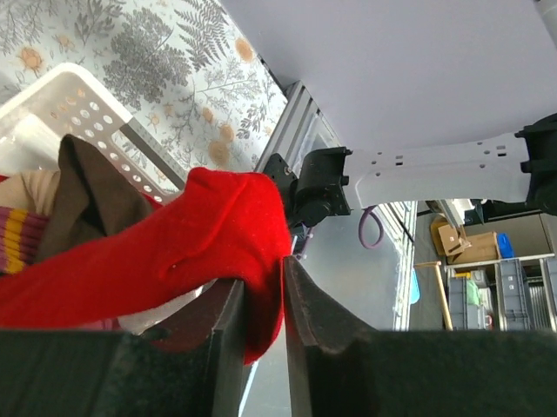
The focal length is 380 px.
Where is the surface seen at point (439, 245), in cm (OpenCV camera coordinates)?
(174.6, 40.1, 405.8)

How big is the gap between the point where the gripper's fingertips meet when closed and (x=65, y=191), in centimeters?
21.3

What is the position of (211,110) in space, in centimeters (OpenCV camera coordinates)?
(-9.6, -14.0, 53.5)

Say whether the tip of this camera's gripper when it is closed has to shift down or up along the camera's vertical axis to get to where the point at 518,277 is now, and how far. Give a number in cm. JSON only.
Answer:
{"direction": "down", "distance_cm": 67.1}

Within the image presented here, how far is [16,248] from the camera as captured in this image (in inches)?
9.99

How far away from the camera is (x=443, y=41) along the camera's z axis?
0.638 metres

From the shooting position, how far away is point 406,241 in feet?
3.390

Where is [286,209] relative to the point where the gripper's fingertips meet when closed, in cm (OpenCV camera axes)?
(1.6, -1.8, 37.2)

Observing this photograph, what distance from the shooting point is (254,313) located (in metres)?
0.125

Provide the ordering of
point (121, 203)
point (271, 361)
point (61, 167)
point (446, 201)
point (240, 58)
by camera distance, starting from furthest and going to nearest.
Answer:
point (446, 201) > point (240, 58) > point (271, 361) > point (121, 203) > point (61, 167)

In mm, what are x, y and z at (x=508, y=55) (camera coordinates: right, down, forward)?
(384, -256, 626)

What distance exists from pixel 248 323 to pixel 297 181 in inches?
16.11

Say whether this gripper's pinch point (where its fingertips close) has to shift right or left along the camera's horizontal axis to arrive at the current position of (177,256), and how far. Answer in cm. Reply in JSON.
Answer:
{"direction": "left", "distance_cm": 3.0}

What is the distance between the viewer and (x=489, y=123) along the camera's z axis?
72.2cm

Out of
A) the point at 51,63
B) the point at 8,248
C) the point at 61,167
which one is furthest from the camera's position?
the point at 51,63

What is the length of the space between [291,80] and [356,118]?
158 millimetres

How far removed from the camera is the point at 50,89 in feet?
0.973

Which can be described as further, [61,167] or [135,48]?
[135,48]

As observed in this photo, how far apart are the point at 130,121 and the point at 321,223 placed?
1.448 feet

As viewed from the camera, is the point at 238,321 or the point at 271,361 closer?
the point at 238,321

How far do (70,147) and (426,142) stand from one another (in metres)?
0.691

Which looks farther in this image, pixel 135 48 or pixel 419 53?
pixel 419 53

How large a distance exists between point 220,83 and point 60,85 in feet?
0.954

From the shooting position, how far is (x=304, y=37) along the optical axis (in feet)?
2.275

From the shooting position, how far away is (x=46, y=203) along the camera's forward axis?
283 millimetres

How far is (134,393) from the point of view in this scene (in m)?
0.032

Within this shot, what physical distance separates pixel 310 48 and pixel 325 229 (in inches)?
13.53
